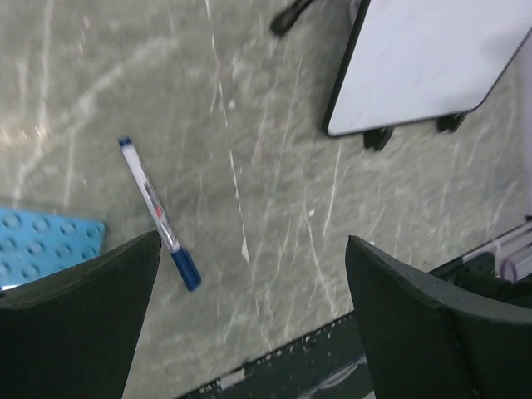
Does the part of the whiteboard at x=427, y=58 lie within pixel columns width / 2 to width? yes
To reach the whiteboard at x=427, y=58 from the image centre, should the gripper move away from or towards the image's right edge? towards
